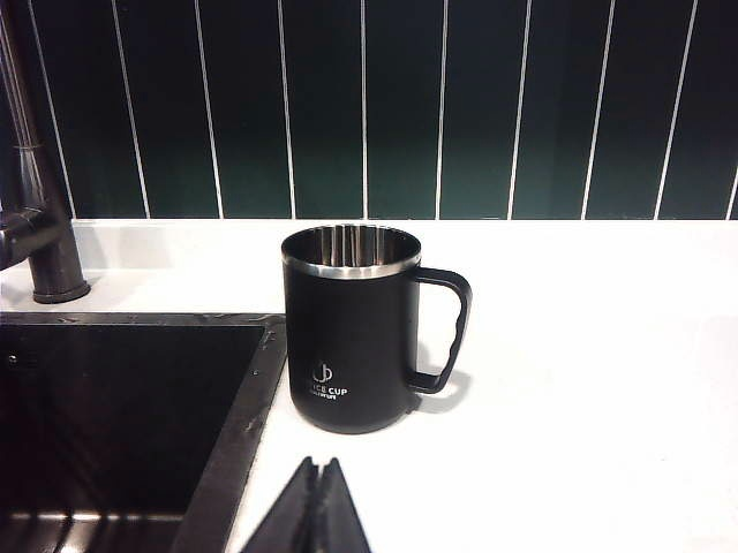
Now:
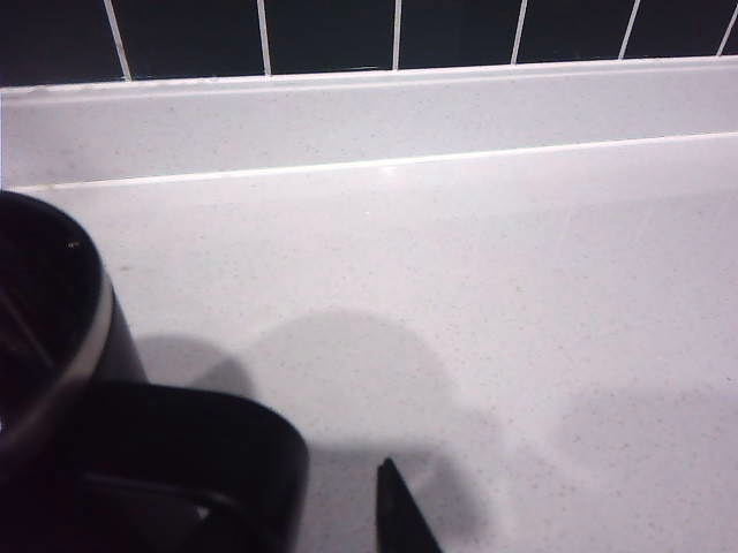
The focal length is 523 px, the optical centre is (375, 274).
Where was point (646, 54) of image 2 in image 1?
[674, 217]
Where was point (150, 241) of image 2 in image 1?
hidden
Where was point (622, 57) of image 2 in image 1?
[656, 218]
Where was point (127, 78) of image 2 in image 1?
[365, 218]
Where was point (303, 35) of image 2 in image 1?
[459, 200]
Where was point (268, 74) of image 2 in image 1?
[437, 219]
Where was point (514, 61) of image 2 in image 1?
[583, 218]
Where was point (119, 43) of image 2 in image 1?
[365, 201]
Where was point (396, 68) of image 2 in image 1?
[509, 219]
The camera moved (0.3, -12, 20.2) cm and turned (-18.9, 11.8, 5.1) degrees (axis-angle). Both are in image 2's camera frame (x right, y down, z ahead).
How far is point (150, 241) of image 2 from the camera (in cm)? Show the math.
Match in image 1: hidden, so can't triangulate
Estimated depth ≈ 27.5 cm
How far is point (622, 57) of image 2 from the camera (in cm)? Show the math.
Match in image 1: (656, 218)
Lens distortion: small
Corrected for the turn = (656, 218) rotated by (18.9, -11.8, -5.1) degrees = (535, 22)
Shift in x = 535 - 622 = -87 px
Pixels from centre = 535 - 375 = 160 px
Depth = (focal length * move right - pixels from centre * move ahead) / shift = (523 * 0.3 - 160 * 20.2) / (-87) = (156.9 - 3232) / (-87) = -3075.1 / (-87) = 35.3 cm
